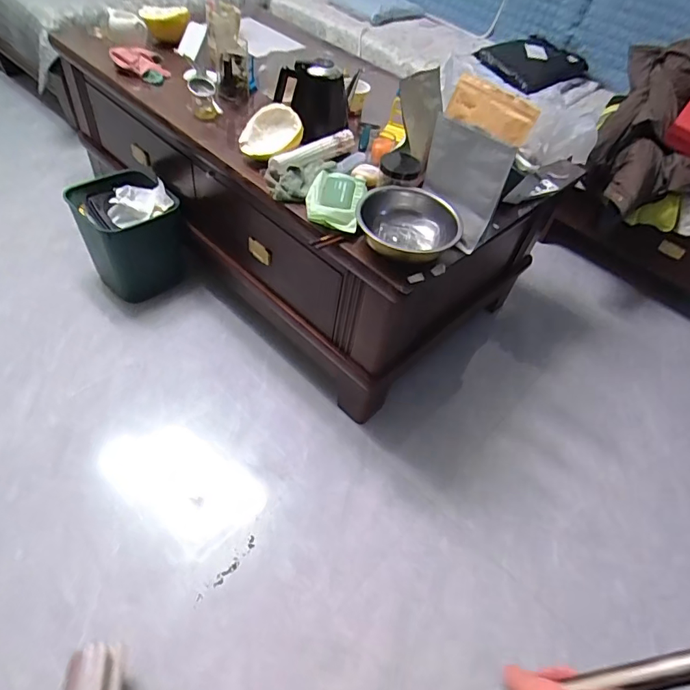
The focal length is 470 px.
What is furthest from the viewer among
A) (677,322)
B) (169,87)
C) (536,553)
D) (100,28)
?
(677,322)

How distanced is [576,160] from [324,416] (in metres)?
0.95

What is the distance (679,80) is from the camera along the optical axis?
56.65 inches

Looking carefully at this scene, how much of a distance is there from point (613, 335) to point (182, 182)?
56.69 inches

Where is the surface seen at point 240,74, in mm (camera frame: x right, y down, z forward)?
(-256, -660, 1140)

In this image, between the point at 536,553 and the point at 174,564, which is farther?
the point at 536,553

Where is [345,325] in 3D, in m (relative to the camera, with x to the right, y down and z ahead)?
(0.001, -0.044, 1.031)

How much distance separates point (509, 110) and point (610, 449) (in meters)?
0.97

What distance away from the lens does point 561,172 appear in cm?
120.7

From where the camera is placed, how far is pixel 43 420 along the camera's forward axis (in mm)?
1077

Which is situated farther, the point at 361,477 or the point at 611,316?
the point at 611,316

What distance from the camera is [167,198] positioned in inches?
49.07

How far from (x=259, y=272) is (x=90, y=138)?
0.79m

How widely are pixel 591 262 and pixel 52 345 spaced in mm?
1781

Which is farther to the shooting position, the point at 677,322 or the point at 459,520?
the point at 677,322

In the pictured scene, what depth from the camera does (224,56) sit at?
1.09 meters

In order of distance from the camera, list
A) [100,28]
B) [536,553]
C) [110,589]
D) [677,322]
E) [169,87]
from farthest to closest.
1. [677,322]
2. [100,28]
3. [169,87]
4. [536,553]
5. [110,589]

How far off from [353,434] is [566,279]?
3.365 ft

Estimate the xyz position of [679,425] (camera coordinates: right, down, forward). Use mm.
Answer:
(999, 240, 1396)

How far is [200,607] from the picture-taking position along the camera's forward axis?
2.929 feet

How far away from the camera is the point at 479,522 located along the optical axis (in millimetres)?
1086

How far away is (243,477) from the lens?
1.08 metres

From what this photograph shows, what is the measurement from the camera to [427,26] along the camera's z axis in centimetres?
199.4
